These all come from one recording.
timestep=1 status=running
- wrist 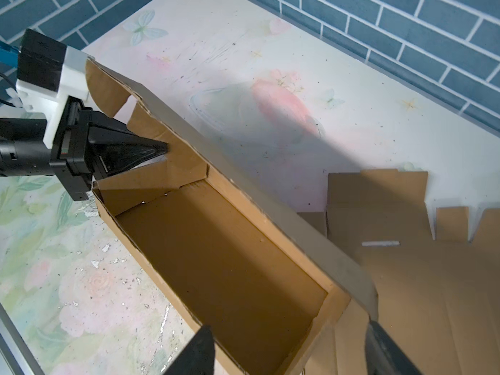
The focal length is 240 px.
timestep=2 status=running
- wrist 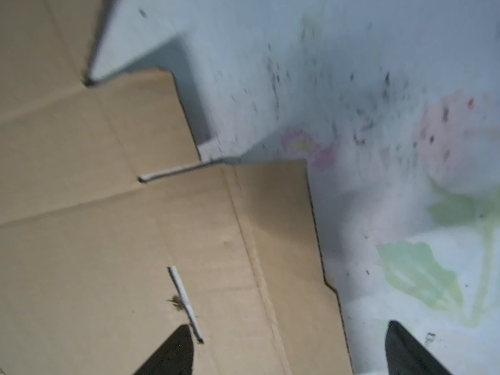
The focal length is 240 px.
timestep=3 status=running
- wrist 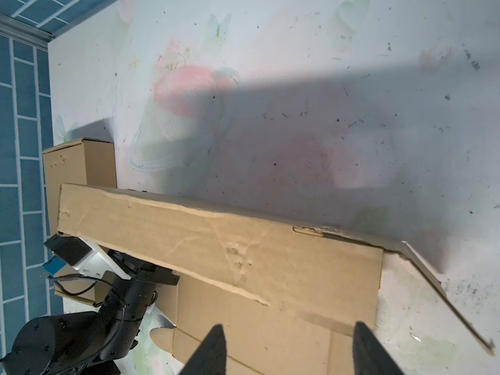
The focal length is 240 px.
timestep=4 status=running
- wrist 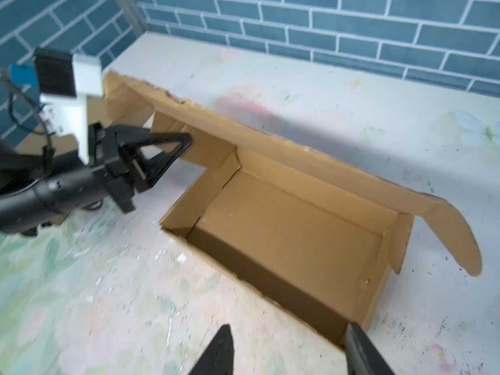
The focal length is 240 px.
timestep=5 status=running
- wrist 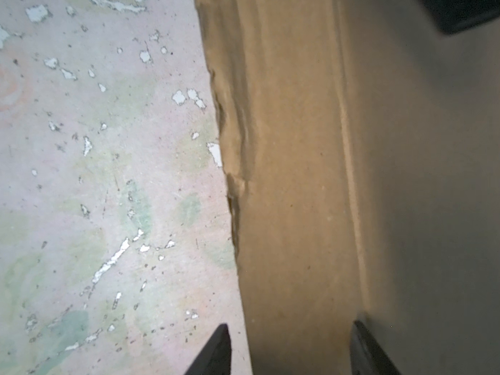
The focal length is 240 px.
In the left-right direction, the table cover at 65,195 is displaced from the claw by 0.13 m to the left.
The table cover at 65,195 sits 0.15 m from the camera.
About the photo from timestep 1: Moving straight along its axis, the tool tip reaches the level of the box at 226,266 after 0.19 m.
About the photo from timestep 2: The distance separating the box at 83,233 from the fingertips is 0.14 m.
